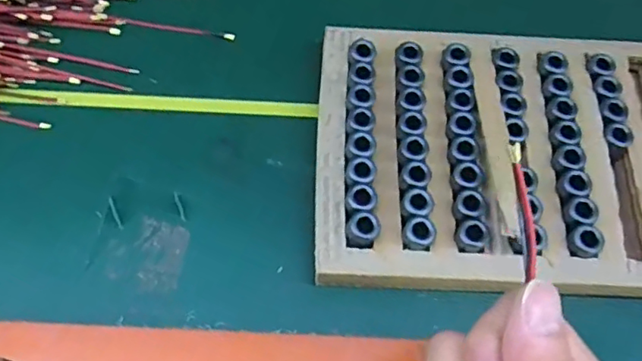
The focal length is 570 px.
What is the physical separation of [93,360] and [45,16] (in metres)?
0.247

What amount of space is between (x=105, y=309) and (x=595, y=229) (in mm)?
278

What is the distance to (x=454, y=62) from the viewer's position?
0.369m

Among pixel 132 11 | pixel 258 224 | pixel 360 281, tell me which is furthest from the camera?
pixel 132 11

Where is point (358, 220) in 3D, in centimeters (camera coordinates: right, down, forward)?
(2.1, 2.2, 31.7)

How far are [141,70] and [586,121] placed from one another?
0.294 meters

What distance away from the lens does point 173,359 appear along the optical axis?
306 mm

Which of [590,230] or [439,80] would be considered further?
[439,80]

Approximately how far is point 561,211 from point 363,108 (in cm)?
13.1

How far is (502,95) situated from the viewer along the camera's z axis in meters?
0.357

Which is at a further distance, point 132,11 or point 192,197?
point 132,11

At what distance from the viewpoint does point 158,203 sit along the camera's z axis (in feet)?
1.157

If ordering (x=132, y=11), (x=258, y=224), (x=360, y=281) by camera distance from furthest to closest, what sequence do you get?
(x=132, y=11), (x=258, y=224), (x=360, y=281)

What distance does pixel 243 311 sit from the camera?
32.5 centimetres

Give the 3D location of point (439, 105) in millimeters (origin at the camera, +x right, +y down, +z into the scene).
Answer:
(76, -48, 367)

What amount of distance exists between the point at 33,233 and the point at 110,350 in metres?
0.090

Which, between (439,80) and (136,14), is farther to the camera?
(136,14)

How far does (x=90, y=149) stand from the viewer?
0.367 m

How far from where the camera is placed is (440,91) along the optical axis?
0.372m

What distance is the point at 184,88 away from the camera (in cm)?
39.2

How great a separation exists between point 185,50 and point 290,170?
0.120 metres

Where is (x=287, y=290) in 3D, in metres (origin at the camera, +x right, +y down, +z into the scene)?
(-0.020, 0.063, 0.331)

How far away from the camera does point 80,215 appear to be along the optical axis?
345mm
